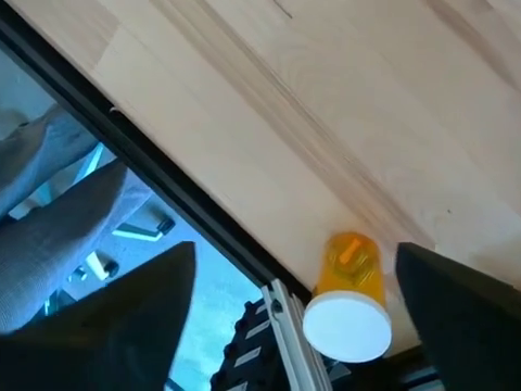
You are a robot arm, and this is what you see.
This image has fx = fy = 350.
the white cap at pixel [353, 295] left or right of hand:
Right
the white cap depth:
17 cm
required vertical fingertip shift to the white cap, wrist frame:
Down by 5 cm
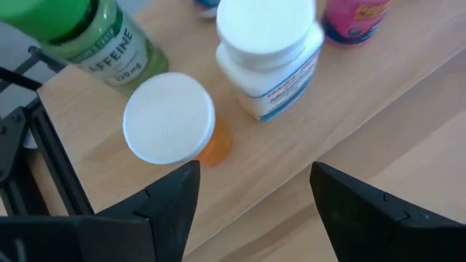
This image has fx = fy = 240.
the green bottle at pixel [88, 33] left or right of hand:
Left
the white bottle at pixel [269, 50] depth:
9 cm
required vertical fingertip shift to the white bottle at pixel [269, 50], wrist frame:
Up by 5 cm
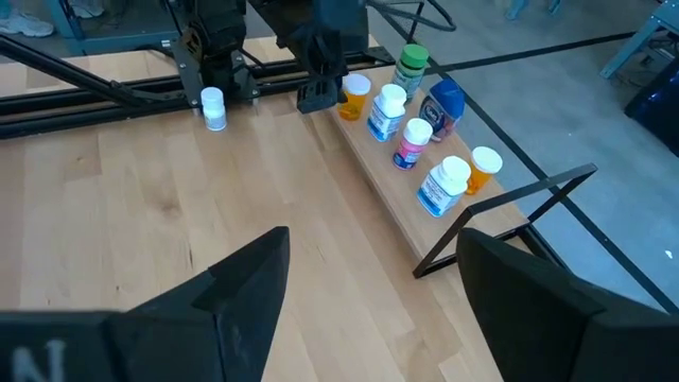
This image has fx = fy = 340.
the white cap left or right of hand:
Right
the pink label depth:
50 cm
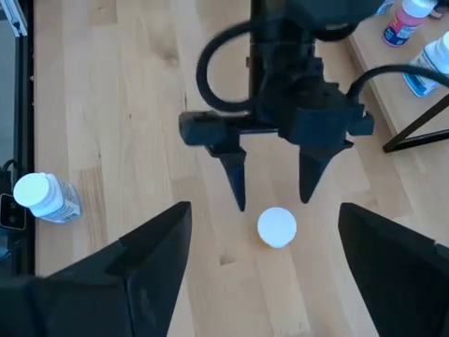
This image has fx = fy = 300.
the white-capped bottle left or right of hand:
Right
the white-capped bottle depth:
36 cm
